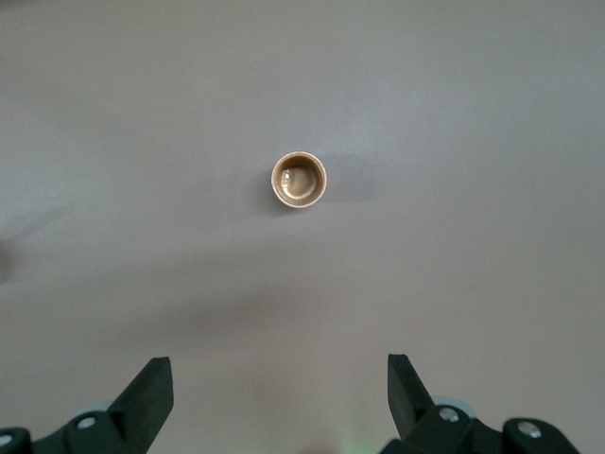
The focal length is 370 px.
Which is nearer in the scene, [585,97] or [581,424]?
[585,97]

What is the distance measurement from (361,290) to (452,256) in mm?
177

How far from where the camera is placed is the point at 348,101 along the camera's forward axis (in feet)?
2.078

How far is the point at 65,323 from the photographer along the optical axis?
682 millimetres

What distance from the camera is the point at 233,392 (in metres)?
0.700

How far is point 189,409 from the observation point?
70.4 cm

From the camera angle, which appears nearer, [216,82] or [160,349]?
[216,82]

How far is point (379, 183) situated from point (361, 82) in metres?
0.175

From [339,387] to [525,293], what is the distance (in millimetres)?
390

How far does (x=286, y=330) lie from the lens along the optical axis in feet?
2.246

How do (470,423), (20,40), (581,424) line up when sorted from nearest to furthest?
(470,423) → (20,40) → (581,424)

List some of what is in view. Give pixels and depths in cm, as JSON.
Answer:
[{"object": "orange-brown cup", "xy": [300, 181], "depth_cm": 62.7}]

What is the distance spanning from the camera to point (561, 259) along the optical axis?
0.668 meters

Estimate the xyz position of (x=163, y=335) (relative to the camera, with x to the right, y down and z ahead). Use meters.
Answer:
(-0.267, 0.201, 0.685)

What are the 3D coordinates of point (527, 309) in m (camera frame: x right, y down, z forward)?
(0.416, 0.152, 0.680)

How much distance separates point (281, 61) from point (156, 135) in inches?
9.94

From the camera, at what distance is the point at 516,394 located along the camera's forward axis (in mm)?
701

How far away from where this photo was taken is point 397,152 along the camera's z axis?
2.113 ft
